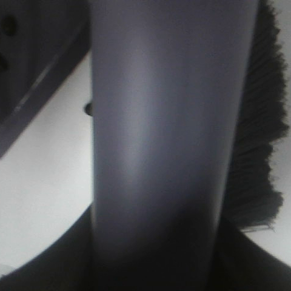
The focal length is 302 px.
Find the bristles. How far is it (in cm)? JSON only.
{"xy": [256, 152], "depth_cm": 12.9}
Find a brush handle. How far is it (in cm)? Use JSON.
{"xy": [165, 132], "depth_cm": 6.4}
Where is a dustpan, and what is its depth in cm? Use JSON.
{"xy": [20, 78], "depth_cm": 13.9}
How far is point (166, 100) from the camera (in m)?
0.062
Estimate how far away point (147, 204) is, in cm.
6.8
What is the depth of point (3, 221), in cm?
18.6
